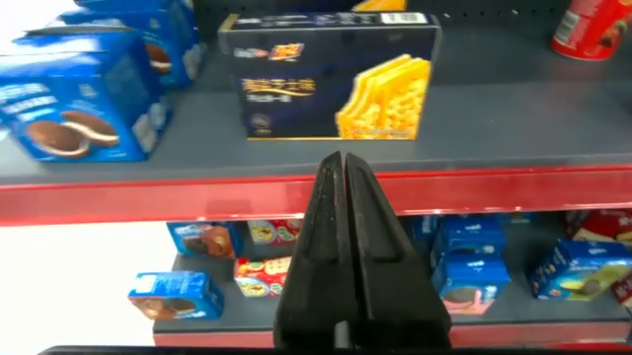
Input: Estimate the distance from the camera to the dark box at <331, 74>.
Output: 240 millimeters
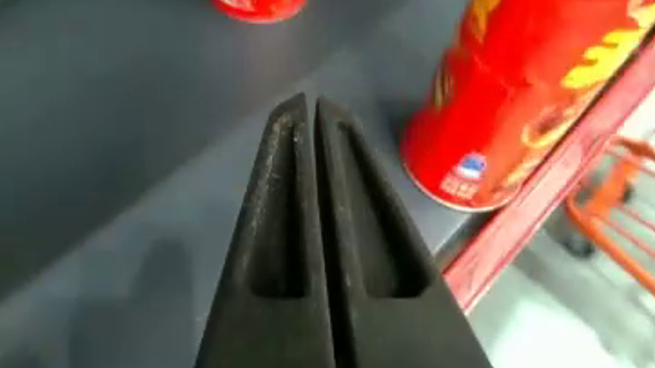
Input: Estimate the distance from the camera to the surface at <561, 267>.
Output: 1408 millimeters
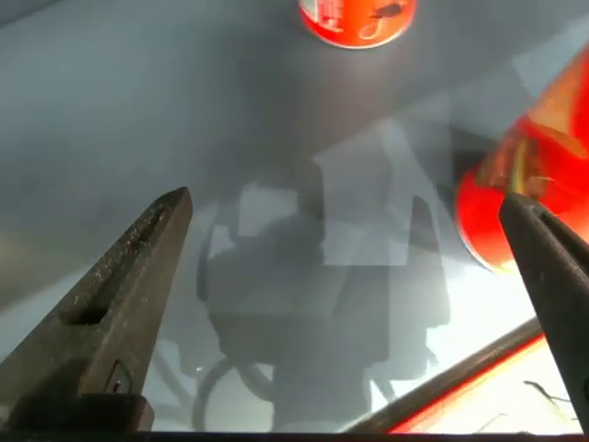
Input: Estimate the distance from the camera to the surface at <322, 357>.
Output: 178 millimeters
